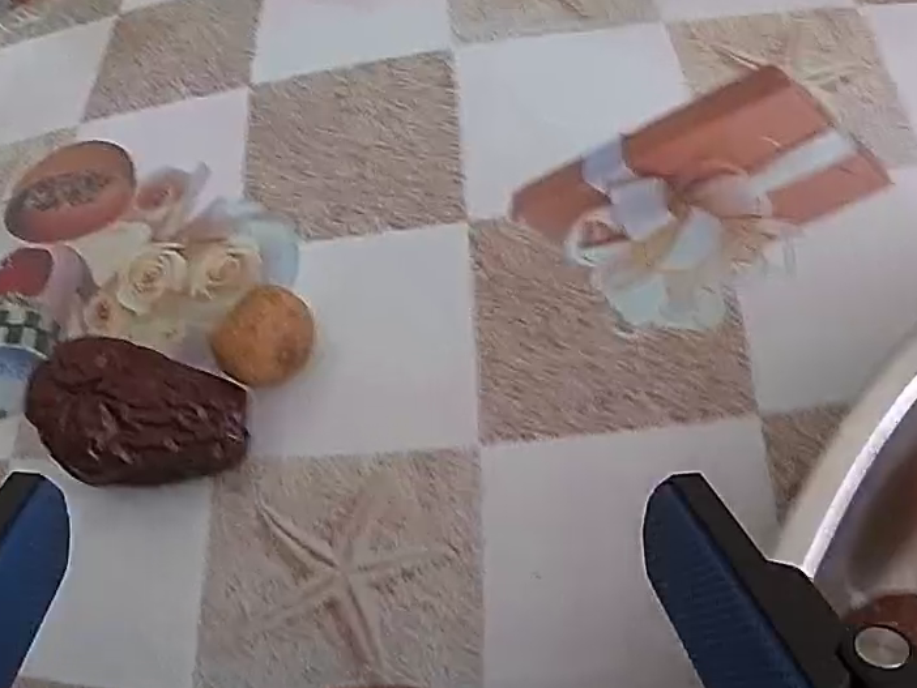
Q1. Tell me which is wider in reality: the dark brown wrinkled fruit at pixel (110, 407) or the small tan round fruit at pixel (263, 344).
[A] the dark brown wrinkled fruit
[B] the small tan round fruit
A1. [A]

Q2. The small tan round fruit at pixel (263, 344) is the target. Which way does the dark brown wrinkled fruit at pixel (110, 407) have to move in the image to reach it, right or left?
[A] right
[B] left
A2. [A]

